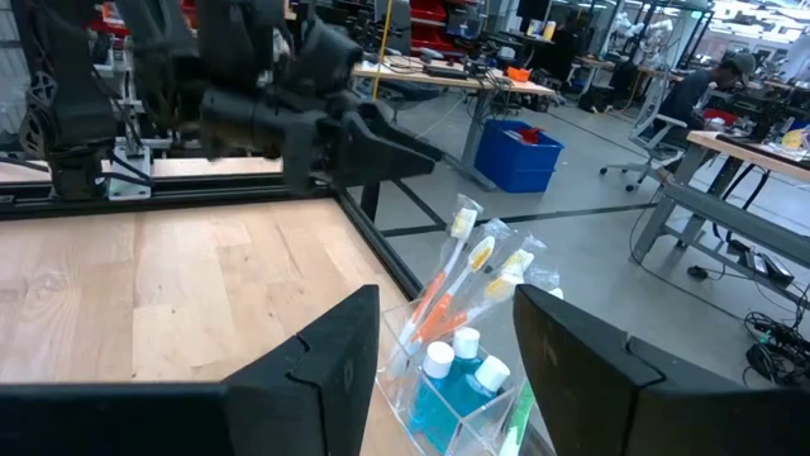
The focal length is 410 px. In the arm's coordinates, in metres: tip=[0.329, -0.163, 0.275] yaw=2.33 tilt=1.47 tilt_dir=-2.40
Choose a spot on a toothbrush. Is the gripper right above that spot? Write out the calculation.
Toothbrush: at (479, 255)
Where the gripper would land: below the picture
Gap right in the picture ≈ 0.065 m
Gap up in the picture ≈ 0.203 m
Picture right, in the arm's axes = (cos(yaw), sin(yaw)) = (cos(2.33), sin(2.33)) = (-0.688, 0.725)
Picture up, in the arm's axes = (-sin(yaw), cos(yaw)) = (-0.725, -0.688)
Move = gap right × picture right + gap up × picture up = 0.065 × (-0.688, 0.725) + 0.203 × (-0.725, -0.688) = (-0.192, -0.093) m
Target = tip + move = (0.329, -0.163) + (-0.192, -0.093) = (0.137, -0.256) m
Distance to move = √((-0.192)² + (-0.093)²) = 0.213 m
Lined up (within 0.02 m)? 0.213 ≥ 0.02, so no
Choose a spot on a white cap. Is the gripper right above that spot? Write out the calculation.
White cap: at (494, 371)
Where the gripper would land: below the picture
Gap right in the picture ≈ 0.093 m
Gap up in the picture ≈ 0.160 m
Picture right, in the arm's axes = (cos(yaw), sin(yaw)) = (cos(2.33), sin(2.33)) = (-0.688, 0.725)
Picture up, in the arm's axes = (-sin(yaw), cos(yaw)) = (-0.725, -0.688)
Move = gap right × picture right + gap up × picture up = 0.093 × (-0.688, 0.725) + 0.160 × (-0.725, -0.688) = (-0.180, -0.043) m
Target = tip + move = (0.329, -0.163) + (-0.180, -0.043) = (0.149, -0.206) m
Distance to move = √((-0.180)² + (-0.043)²) = 0.185 m
Lined up (within 0.02 m)? 0.185 ≥ 0.02, so no
